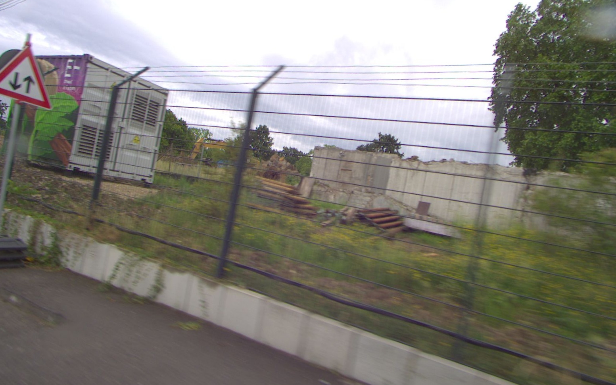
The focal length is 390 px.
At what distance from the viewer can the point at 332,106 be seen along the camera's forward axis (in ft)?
12.4

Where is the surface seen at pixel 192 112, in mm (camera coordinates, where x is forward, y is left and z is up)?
(4680, 1377, 924)

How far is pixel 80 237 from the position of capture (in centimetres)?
528

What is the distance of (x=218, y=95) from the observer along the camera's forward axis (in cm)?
457

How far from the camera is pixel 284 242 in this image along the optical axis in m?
6.16

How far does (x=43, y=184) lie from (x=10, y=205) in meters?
0.89

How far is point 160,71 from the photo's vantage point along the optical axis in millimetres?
5655

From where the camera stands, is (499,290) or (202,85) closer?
(499,290)

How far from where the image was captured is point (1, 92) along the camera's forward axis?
4976mm

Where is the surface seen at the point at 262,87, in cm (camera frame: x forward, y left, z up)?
(444, 51, 115)

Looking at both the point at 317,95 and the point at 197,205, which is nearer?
the point at 317,95

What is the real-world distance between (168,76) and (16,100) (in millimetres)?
1990

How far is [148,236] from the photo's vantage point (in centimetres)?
514

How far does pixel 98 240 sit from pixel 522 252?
19.1 ft

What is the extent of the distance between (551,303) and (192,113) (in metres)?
4.61

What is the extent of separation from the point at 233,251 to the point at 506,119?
3901mm

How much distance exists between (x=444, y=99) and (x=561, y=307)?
8.73 ft

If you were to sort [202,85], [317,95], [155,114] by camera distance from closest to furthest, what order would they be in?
[317,95] → [202,85] → [155,114]

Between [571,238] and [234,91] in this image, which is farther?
[571,238]

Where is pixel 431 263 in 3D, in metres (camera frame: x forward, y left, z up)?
(5.07, -1.60, -0.88)

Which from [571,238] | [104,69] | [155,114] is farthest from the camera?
[155,114]

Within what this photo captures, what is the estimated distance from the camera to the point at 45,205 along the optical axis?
6.00 m

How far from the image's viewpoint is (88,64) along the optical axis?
894 centimetres
